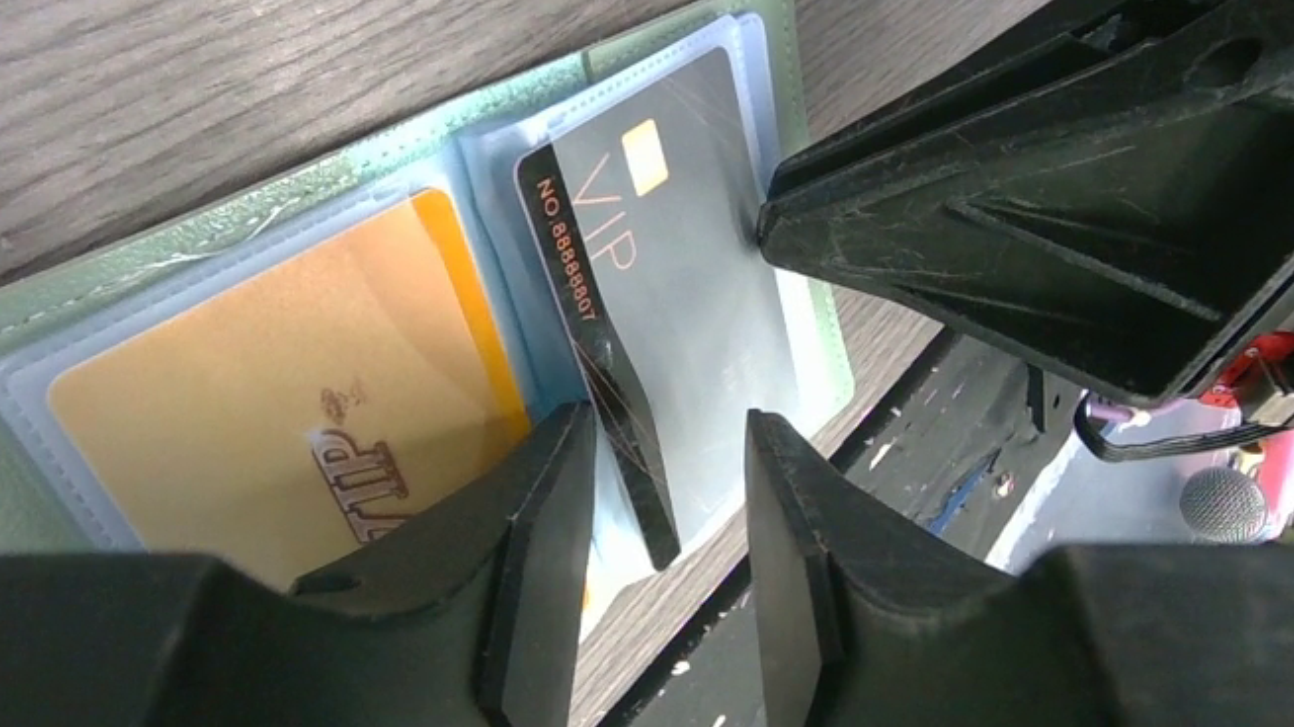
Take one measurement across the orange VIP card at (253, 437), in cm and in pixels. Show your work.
Real size ≈ 5.5 cm
Edge pixels: (117, 507), (492, 317)
Apparent size = √((492 - 117)² + (507 - 317)²) = 420 px
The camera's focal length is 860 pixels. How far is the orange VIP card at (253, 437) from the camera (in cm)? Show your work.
Depth = focal length · real size / apparent size = 860 · 5.5 / 420 = 11.3 cm
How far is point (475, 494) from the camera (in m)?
0.10
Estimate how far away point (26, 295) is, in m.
0.10
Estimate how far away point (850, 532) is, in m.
0.09
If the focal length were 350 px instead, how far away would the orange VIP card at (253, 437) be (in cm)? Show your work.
Depth = focal length · real size / apparent size = 350 · 5.5 / 420 = 4.6 cm
